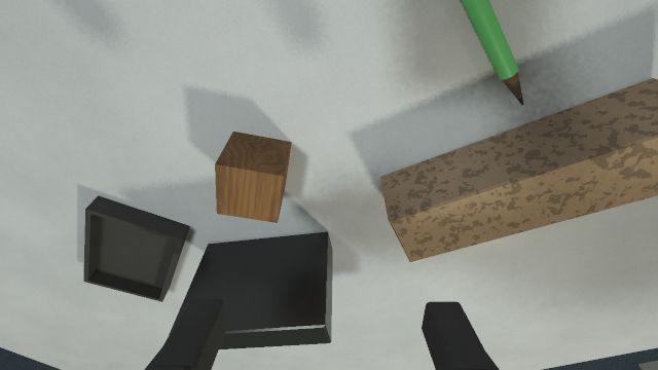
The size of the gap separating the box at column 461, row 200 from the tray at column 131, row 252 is 11.2 centimetres.
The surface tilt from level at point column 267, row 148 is 90°.
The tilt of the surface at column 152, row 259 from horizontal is 0°.
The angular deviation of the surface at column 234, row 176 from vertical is 90°.
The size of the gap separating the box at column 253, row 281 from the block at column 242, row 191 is 3.6 centimetres.
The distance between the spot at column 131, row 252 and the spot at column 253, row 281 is 8.9 centimetres.
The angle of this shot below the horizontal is 52°.
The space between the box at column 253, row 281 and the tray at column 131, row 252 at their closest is 1.3 centimetres.
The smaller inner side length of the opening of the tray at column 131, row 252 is 4.4 centimetres.
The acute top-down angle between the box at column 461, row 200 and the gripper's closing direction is 27°.
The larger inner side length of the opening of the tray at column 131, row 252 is 6.6 centimetres.
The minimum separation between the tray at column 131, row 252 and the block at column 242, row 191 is 4.8 centimetres.
